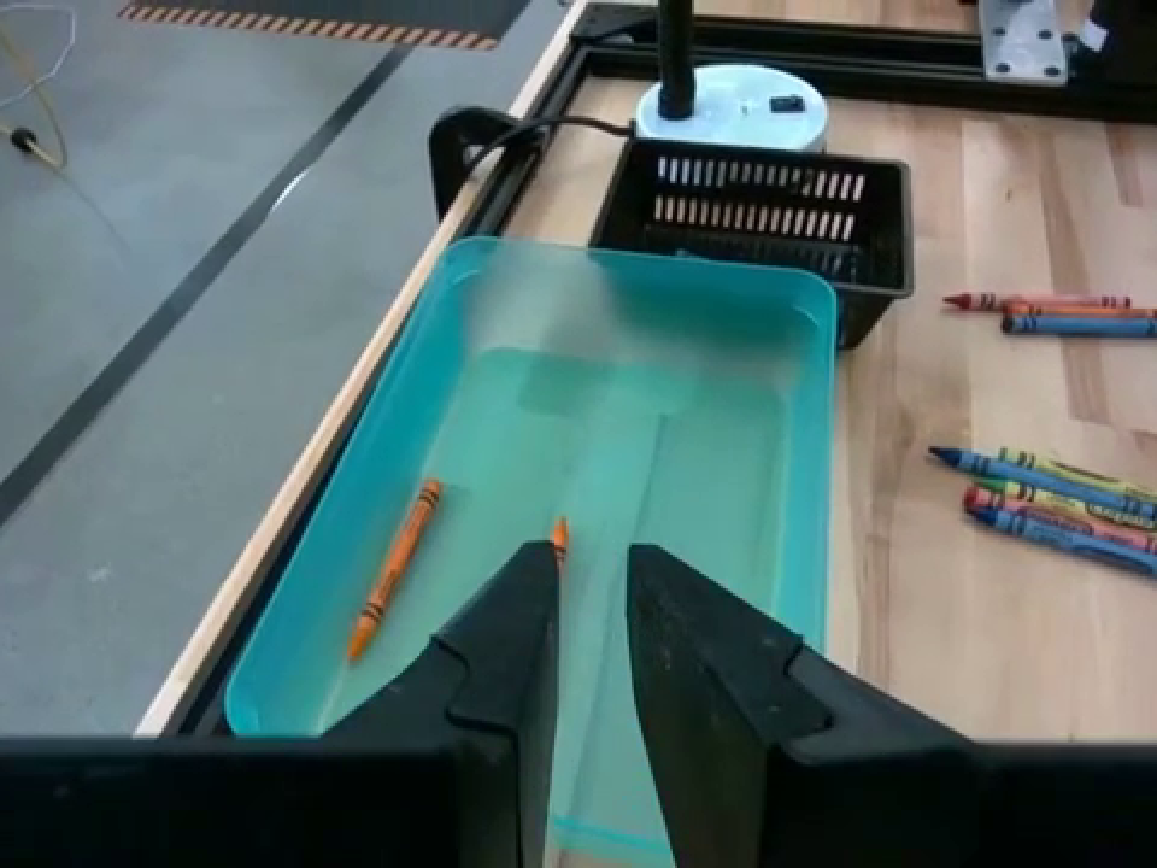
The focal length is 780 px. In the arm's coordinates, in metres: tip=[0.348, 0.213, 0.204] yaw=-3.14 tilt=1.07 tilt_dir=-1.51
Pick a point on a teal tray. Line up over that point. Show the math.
Teal tray: pixel (758, 432)
Where the gripper would land: below the picture
Gap right in the picture ~ 0.082 m
Gap up in the picture ~ 0.197 m
Picture right, in the arm's axes = (cos(yaw), sin(yaw)) = (cos(-3.14), sin(-3.14)) = (-1.000, -0.002)
Picture up, in the arm's axes = (-sin(yaw), cos(yaw)) = (0.002, -1.000)
Move = gap right * picture right + gap up * picture up = 0.082 * (-1.000, -0.002) + 0.197 * (0.002, -1.000) = (-0.082, -0.197) m
Goal = tip + move = (0.348, 0.213) + (-0.082, -0.197) = (0.266, 0.016) m
Length of the move = sqrt((-0.082)**2 + (-0.197)**2) = 0.213 m
Already lined up (within 0.02 m)? 0.213 >= 0.02, so no
